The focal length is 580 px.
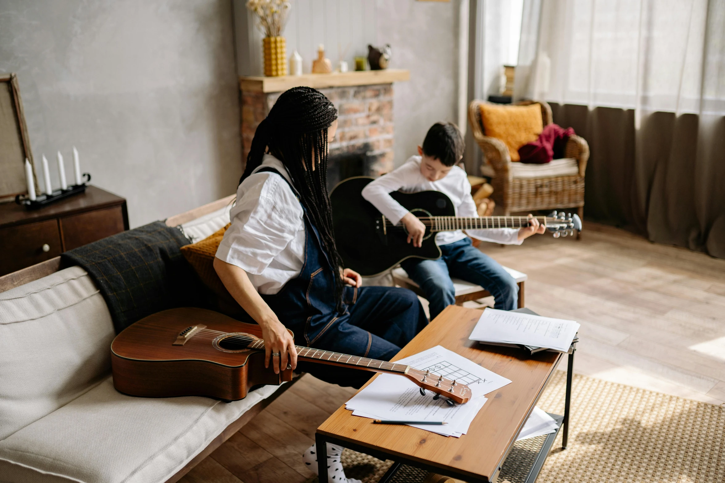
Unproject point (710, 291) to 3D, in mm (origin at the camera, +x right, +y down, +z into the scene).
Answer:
(1758, 254, 2951)

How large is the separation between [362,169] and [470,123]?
80 centimetres

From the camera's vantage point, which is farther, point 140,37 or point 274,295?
point 140,37

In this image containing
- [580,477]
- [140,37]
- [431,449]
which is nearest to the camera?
[431,449]

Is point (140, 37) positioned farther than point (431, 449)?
Yes

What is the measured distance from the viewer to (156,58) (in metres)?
2.99

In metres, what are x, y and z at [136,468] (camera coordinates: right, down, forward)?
(-0.48, 0.48, 1.23)

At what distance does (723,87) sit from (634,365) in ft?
6.24

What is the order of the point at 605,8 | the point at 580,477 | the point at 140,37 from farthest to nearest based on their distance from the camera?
the point at 605,8, the point at 140,37, the point at 580,477

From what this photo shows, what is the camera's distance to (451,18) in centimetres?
431

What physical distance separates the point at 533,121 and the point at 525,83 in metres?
0.49

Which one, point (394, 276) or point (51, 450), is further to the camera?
point (394, 276)

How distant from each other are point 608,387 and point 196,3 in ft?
8.80

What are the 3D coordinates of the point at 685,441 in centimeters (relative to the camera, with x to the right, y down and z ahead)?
(101, 63, 183)

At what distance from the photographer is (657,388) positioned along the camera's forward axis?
213 cm

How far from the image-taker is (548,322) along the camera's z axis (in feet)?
5.31

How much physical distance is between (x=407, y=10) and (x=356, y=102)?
3.02 ft

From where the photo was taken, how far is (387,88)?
12.5 feet

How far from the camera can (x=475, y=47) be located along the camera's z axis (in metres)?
4.39

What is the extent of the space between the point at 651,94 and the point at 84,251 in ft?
11.0

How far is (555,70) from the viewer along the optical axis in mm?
4113

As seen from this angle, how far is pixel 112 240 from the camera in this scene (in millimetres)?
1739

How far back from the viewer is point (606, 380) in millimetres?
2193
